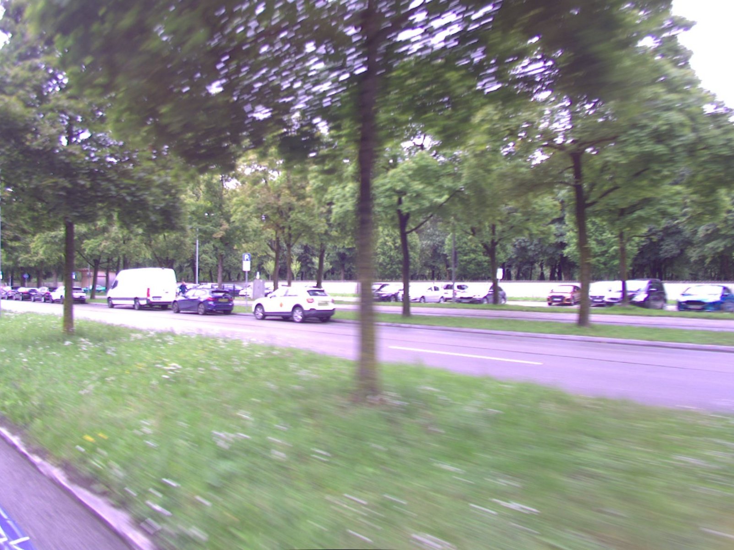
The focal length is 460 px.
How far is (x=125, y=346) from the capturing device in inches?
348

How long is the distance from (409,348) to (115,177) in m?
7.13

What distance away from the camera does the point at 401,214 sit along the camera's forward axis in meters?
19.9

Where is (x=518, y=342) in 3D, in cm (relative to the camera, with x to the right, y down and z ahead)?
(418, 182, 1289)

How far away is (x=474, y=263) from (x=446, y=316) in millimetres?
28958

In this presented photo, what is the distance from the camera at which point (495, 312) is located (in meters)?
22.6

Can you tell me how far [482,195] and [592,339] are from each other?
684cm

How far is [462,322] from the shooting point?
1832 cm

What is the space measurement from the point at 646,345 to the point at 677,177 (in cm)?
511

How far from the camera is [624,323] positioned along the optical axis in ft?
55.4

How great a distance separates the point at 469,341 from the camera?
13.2 metres

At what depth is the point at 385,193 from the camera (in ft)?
53.8

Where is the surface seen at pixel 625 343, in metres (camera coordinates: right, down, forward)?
(7.33, 1.90, 13.36)

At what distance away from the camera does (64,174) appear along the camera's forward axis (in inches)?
324

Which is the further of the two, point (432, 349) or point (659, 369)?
point (432, 349)

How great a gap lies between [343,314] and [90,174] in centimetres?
1552

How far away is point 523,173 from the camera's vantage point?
15778mm

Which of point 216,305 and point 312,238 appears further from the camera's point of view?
point 312,238

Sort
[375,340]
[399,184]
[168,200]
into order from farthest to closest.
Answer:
1. [399,184]
2. [375,340]
3. [168,200]

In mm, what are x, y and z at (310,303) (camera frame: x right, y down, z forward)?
(-2362, 1133, 18966)

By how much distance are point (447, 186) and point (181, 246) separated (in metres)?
23.3

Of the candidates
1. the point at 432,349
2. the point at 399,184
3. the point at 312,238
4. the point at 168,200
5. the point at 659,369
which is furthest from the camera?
the point at 312,238

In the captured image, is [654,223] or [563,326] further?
[654,223]
